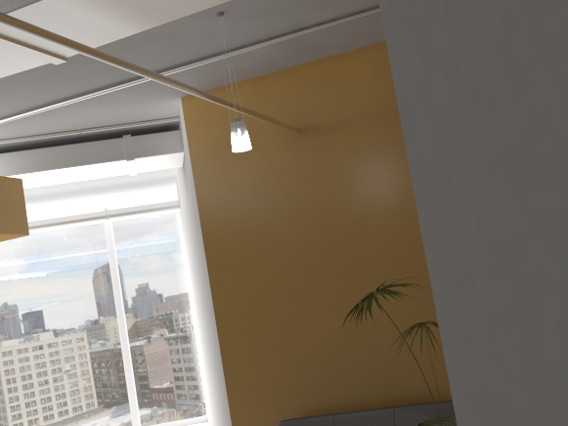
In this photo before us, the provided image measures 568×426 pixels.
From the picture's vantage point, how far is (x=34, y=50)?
20.5ft

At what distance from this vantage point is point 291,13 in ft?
25.8

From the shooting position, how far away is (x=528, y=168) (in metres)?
1.28

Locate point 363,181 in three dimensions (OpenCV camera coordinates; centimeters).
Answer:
(84, -34, 918)

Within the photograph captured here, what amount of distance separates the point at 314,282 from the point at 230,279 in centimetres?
100

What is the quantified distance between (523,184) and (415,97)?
48 centimetres

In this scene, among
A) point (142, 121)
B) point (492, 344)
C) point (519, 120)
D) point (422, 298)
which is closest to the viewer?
point (519, 120)

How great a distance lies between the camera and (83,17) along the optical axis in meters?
5.87

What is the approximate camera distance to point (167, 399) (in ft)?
57.1

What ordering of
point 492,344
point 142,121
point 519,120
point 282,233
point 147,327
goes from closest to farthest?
point 519,120 < point 492,344 < point 282,233 < point 142,121 < point 147,327

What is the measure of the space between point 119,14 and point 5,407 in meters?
12.9

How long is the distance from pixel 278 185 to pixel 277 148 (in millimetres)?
412

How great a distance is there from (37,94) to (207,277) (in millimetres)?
2798

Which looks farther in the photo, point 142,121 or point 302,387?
point 142,121

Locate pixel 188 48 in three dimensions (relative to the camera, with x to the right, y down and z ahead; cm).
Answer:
(-92, -159, 835)

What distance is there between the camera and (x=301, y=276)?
30.8 feet

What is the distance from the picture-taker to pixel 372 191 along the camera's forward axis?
9.14 meters

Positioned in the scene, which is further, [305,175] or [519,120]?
[305,175]

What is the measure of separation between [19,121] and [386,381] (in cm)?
504

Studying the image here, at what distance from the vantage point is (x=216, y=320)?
9747 millimetres

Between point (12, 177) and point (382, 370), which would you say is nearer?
point (382, 370)

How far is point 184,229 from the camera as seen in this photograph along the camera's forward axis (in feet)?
49.1

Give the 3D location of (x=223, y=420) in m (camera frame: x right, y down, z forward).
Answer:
(-0.79, 2.71, 11.31)
